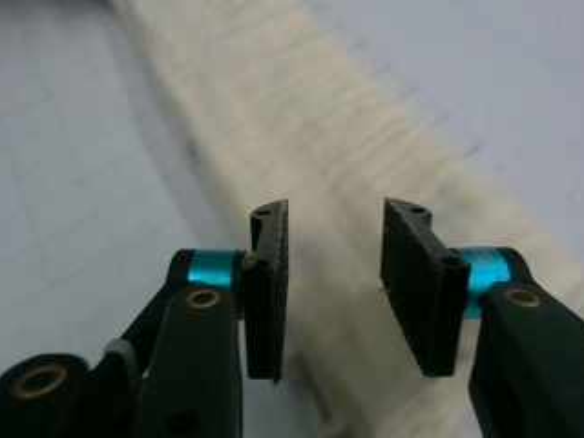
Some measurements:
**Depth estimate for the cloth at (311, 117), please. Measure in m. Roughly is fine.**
The camera is 0.17 m from the cloth at (311, 117).

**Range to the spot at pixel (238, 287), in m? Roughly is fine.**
Approximately 0.08 m.

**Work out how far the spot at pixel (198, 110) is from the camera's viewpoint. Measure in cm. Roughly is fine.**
Depth: 18 cm.

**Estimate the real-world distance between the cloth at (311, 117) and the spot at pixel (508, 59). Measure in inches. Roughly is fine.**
approx 4 in

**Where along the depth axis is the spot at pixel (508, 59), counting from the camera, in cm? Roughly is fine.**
18 cm from the camera.

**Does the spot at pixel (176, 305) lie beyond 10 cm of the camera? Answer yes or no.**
no

